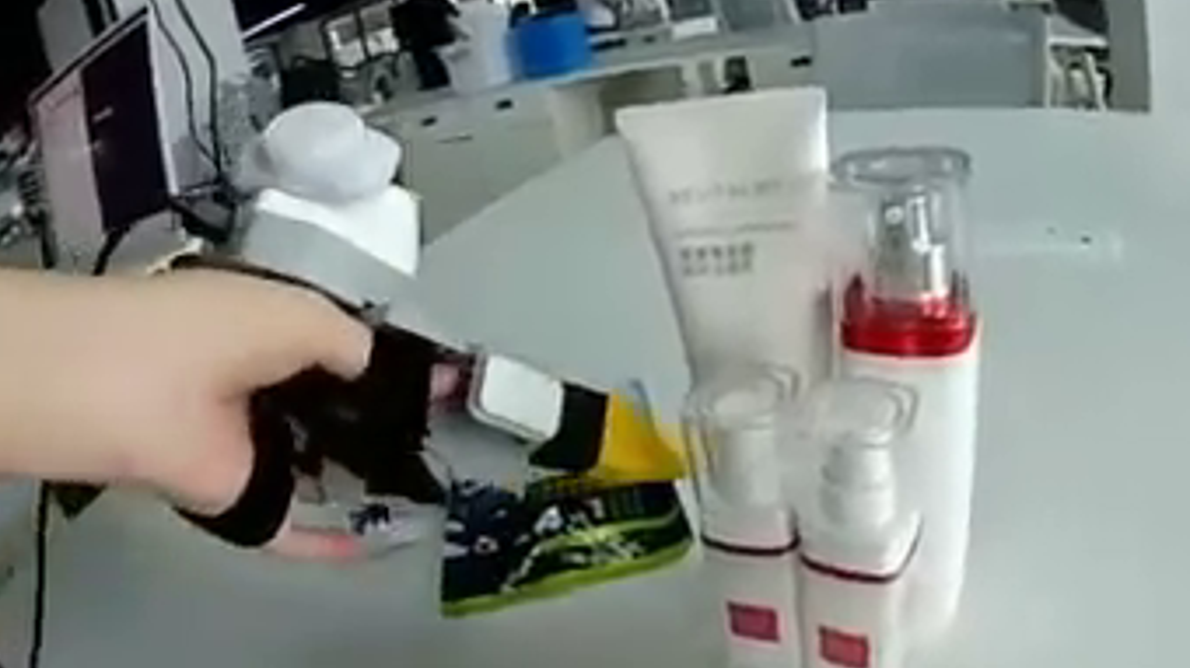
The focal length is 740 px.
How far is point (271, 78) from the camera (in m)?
3.15
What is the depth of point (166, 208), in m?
0.56
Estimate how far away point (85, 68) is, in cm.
54.4
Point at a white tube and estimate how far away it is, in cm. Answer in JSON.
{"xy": [729, 169], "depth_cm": 19.3}
